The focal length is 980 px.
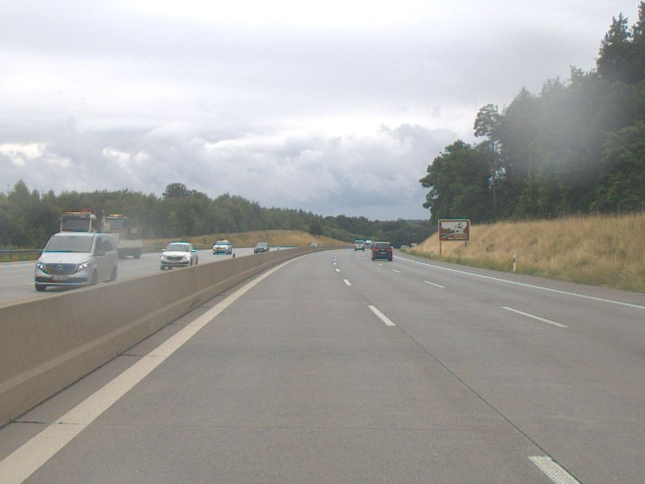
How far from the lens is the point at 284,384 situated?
1083 centimetres

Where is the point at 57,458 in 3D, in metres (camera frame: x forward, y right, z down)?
(6.96, -1.88, 1.47)

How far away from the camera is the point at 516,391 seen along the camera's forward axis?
10402 mm

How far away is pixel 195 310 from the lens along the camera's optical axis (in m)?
21.9

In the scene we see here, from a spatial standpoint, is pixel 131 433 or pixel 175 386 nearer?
pixel 131 433

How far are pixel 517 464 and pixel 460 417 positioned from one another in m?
1.80

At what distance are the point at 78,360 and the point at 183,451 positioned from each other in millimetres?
3786

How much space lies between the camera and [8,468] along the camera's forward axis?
21.8 feet

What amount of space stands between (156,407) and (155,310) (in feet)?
25.3

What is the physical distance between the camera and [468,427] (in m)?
8.31

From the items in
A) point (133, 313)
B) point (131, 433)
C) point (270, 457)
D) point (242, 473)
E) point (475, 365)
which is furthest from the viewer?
point (133, 313)

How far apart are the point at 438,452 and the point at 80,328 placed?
17.2ft

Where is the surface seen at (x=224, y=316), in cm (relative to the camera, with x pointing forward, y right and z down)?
(2031, -203, 147)

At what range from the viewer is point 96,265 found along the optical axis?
33724 millimetres

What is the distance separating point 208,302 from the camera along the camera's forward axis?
2458 cm

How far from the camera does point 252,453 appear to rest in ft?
23.7

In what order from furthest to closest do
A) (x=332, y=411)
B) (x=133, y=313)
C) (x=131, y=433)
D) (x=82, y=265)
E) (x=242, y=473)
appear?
(x=82, y=265) → (x=133, y=313) → (x=332, y=411) → (x=131, y=433) → (x=242, y=473)

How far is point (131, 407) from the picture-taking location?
9.09 meters

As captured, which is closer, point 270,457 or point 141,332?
point 270,457

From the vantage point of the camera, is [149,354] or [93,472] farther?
[149,354]

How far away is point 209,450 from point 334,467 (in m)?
1.08

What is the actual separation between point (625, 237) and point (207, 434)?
5322cm

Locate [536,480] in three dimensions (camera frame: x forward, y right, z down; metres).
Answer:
(6.48, 1.42, 1.51)
